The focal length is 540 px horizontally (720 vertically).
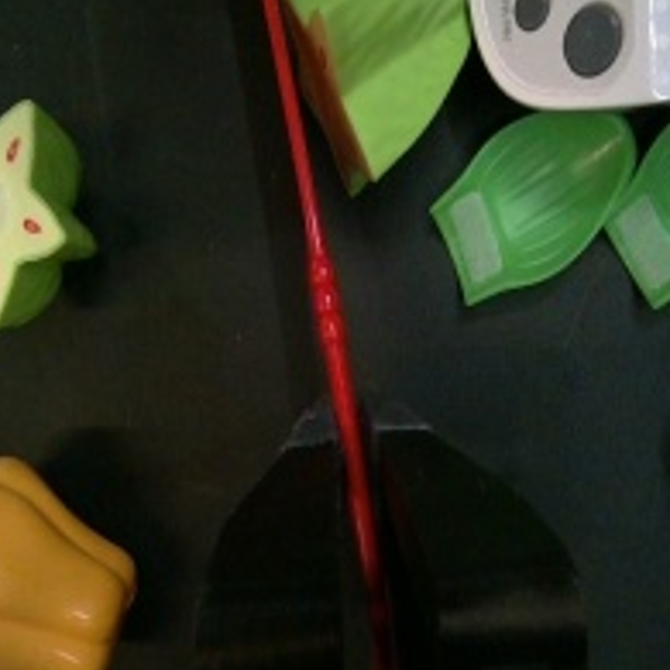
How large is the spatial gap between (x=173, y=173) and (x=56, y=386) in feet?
0.200

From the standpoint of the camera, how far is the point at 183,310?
161mm

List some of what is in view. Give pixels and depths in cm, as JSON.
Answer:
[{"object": "orange pepper", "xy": [5, 578], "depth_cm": 13.7}]

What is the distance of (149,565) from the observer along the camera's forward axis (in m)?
0.163

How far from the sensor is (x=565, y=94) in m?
0.126

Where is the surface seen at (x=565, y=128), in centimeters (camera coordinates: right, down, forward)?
(5.6, -3.8, 13.2)

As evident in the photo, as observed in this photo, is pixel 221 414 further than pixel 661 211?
Yes

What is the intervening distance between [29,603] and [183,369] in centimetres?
6.1

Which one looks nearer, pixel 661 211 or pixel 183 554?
pixel 661 211

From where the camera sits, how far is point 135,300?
0.163 meters

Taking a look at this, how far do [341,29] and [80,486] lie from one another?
125mm

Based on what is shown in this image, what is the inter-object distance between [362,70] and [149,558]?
0.121m

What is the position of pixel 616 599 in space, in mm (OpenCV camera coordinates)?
(76, 53, 141)

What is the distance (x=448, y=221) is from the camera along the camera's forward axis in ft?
0.471

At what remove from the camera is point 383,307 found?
5.86 inches

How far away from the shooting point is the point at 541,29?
127mm

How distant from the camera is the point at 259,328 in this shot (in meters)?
0.158

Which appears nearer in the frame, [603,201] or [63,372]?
[603,201]
